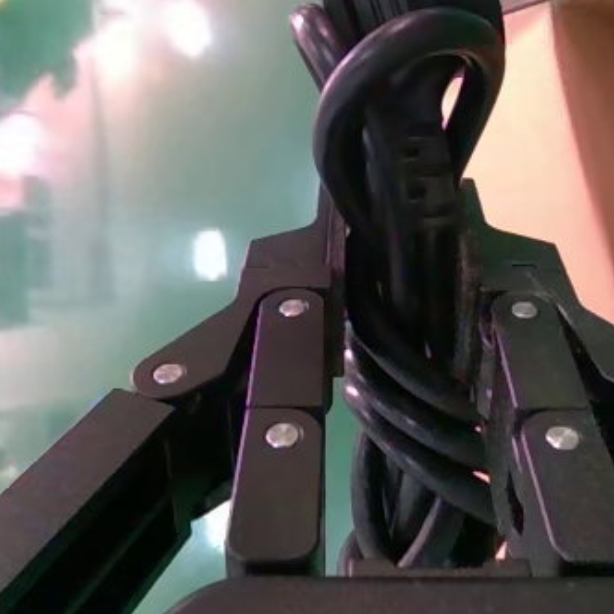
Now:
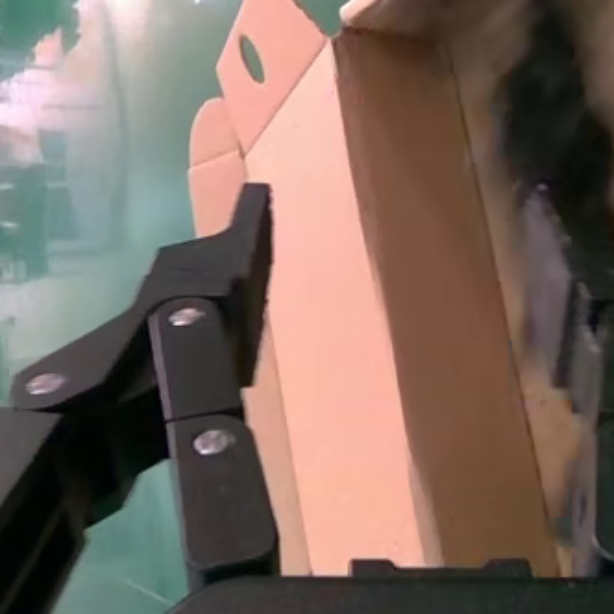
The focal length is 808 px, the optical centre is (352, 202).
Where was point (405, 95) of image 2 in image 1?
[607, 60]
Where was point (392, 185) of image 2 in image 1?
[605, 133]
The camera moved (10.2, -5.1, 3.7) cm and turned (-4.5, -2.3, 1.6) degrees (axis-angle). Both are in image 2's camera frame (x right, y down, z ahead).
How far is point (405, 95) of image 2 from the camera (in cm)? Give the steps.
In image 1: (607, 60)
Lens distortion: small
Corrected for the turn = (607, 60) rotated by (4.5, 2.3, -1.6) degrees = (643, -17)
Parallax in x = 643 - 405 = 238 px
Pixels from centre = 643 - 352 = 291 px
Depth = (focal length * move right - pixels from centre * move ahead) / parallax = (808 * 10.2 - 291 * 3.7) / 238 = (8241.6 - 1076.7) / 238 = 7164.9 / 238 = 30.1 cm
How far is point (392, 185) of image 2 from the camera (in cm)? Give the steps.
In image 1: (605, 133)
Lens distortion: small
Corrected for the turn = (605, 133) rotated by (4.5, 2.3, -1.6) degrees = (641, 59)
Parallax in x = 641 - 392 = 249 px
Pixels from centre = 641 - 352 = 289 px
Depth = (focal length * move right - pixels from centre * move ahead) / parallax = (808 * 10.2 - 289 * 3.7) / 249 = (8241.6 - 1069.3) / 249 = 7172.3 / 249 = 28.8 cm
